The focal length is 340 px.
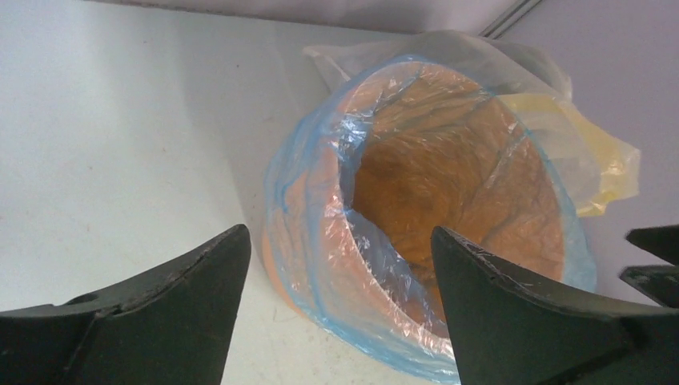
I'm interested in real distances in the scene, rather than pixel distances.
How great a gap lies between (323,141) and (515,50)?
429mm

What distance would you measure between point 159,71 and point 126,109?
69mm

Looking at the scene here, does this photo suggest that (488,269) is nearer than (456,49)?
Yes

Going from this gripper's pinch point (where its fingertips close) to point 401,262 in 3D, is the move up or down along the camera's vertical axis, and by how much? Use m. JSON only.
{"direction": "down", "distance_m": 0.028}

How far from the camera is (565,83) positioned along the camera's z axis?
0.487m

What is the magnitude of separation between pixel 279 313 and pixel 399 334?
0.789ft

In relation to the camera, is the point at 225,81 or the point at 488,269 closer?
the point at 488,269

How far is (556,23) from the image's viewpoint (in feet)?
2.341

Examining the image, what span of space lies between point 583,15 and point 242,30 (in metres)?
0.655

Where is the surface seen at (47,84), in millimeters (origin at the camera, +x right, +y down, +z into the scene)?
(-325, -121, 377)

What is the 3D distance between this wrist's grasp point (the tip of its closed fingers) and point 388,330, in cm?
9.5

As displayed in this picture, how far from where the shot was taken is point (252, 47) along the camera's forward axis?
0.517 metres

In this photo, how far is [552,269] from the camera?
294 mm

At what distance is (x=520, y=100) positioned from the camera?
418mm

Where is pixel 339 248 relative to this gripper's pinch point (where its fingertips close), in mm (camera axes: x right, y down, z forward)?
(1, 15, 58)

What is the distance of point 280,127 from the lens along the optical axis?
0.497 m

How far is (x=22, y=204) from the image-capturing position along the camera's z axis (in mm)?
335

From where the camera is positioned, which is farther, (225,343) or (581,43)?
(581,43)

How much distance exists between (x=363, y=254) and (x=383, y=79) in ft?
0.467

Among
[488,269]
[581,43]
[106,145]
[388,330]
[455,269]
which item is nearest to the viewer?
[488,269]

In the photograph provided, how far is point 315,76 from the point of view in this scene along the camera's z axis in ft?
1.824

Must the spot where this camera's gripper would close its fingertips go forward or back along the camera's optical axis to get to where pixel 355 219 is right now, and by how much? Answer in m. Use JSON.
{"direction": "forward", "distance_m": 0.066}

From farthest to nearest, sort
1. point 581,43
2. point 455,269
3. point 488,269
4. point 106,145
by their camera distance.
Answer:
point 581,43 > point 106,145 > point 455,269 > point 488,269

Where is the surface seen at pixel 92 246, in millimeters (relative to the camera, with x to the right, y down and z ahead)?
(-256, 54, 351)

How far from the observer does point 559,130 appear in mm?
411

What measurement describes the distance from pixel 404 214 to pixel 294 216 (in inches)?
10.10

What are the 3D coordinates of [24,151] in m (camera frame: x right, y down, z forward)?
(-0.325, -0.043, 0.349)
